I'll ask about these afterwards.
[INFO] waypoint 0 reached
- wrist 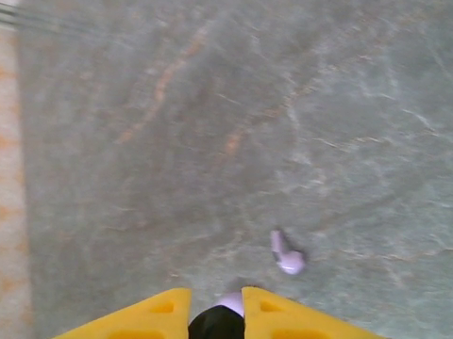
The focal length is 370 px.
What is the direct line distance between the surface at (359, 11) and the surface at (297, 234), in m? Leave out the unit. 0.15
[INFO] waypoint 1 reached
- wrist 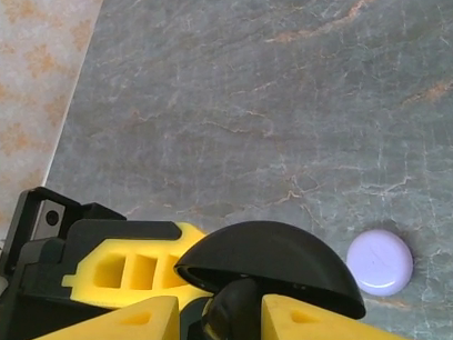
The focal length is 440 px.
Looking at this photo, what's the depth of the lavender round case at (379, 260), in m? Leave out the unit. 0.33
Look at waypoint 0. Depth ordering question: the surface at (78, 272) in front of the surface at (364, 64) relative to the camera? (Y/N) N
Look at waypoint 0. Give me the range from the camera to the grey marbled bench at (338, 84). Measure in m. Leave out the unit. 0.23
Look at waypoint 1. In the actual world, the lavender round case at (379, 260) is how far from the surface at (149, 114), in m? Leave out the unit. 0.35
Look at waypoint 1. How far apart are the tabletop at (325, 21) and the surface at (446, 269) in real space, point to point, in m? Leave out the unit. 0.25
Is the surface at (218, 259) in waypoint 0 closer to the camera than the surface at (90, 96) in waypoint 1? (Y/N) Y
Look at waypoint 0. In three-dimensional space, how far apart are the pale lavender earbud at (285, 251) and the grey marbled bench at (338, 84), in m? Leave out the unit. 0.12
